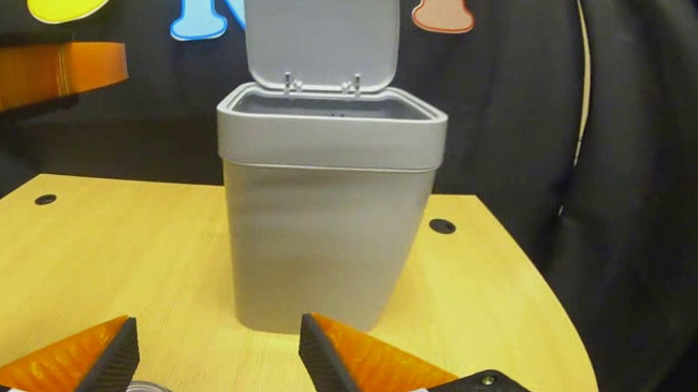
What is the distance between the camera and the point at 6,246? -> 33.7 cm.
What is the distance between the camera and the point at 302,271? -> 32.1 cm.
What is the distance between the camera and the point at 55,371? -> 6.5 cm.
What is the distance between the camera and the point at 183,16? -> 51.4 cm.
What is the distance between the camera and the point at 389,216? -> 29.6 cm.
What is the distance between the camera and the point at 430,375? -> 10.2 cm.
